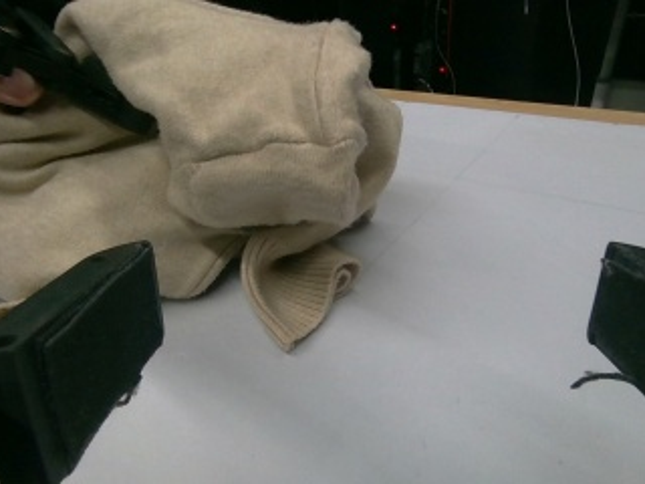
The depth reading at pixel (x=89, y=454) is 160 millimeters.
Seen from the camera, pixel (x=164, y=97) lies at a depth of 184 millimeters.
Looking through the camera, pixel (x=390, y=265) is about 230 millimeters away.
